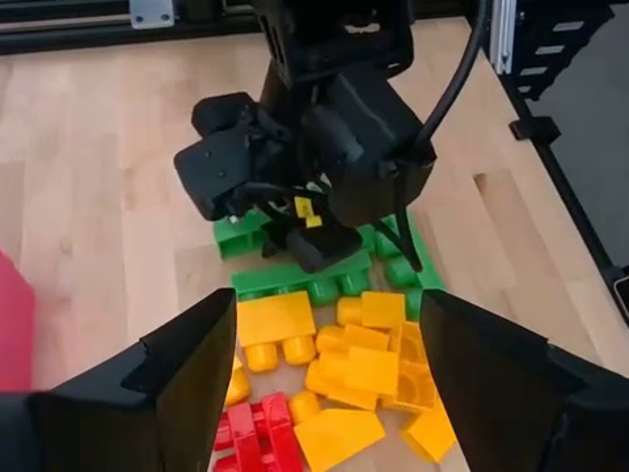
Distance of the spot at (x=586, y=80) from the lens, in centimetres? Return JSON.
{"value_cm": 175.5}
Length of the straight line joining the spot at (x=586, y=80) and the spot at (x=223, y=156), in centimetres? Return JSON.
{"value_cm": 194.9}
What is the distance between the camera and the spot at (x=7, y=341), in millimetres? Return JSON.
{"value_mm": 302}
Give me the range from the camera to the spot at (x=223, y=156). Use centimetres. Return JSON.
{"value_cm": 29.4}
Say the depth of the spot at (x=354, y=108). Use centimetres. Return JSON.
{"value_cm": 23.1}
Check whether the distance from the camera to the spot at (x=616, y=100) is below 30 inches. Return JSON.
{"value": false}
